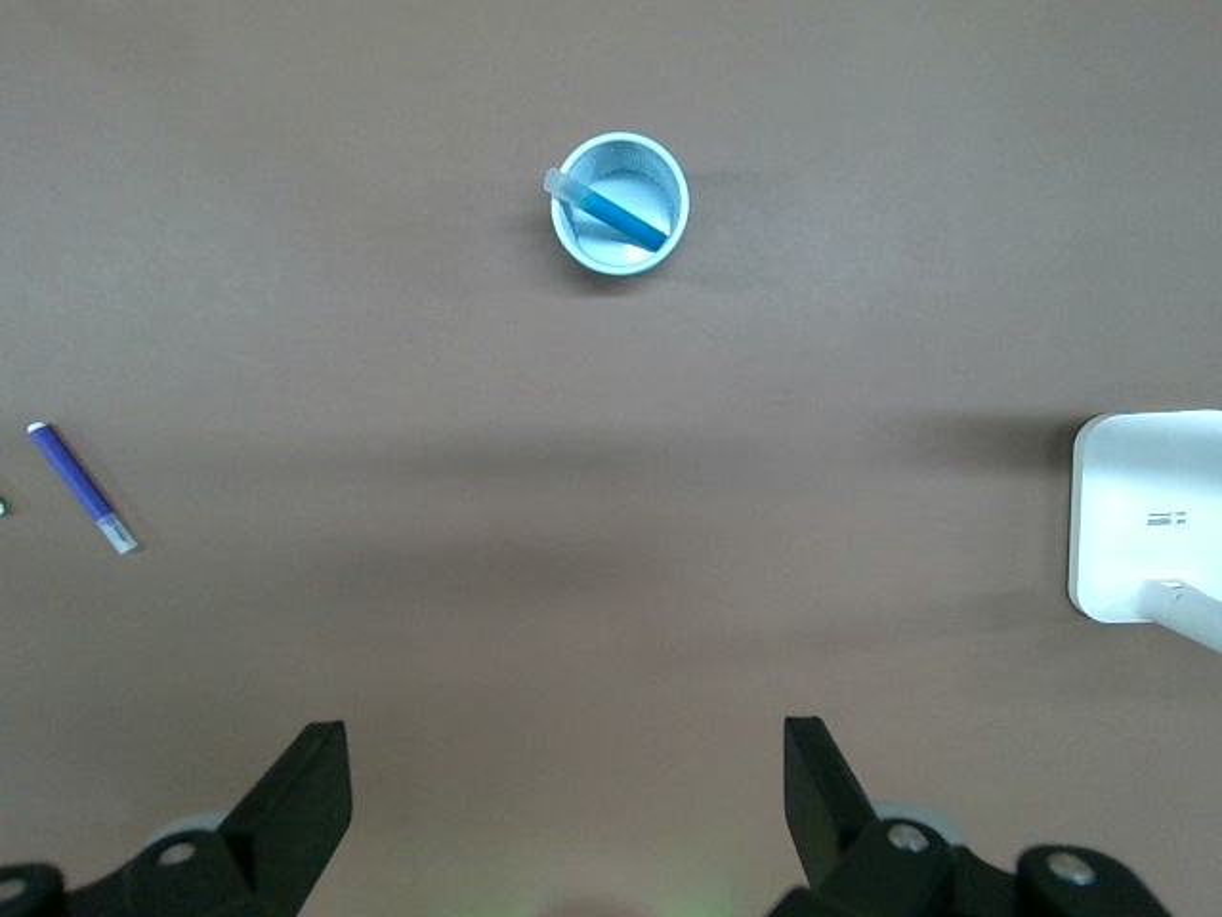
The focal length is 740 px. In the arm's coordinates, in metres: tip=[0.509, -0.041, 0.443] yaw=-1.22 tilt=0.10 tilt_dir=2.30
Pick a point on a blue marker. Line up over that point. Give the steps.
Blue marker: at (619, 213)
Going straight down, the gripper lands at: (646, 451)
Offset right in the picture ≈ -0.016 m
Offset up in the picture ≈ 0.178 m
Picture right, in the arm's axes = (cos(yaw), sin(yaw)) = (cos(-1.22), sin(-1.22)) = (0.344, -0.939)
Picture up, in the arm's axes = (-sin(yaw), cos(yaw)) = (0.939, 0.344)
Move = offset right × picture right + offset up × picture up = -0.016 × (0.344, -0.939) + 0.178 × (0.939, 0.344) = (0.162, 0.076) m
Goal = tip + move = (0.509, -0.041) + (0.162, 0.076) = (0.671, 0.035) m
Distance to move = √(0.162² + 0.076²) = 0.179 m
Lined up before moving (within 0.02 m)? 0.179 ≥ 0.02, so no
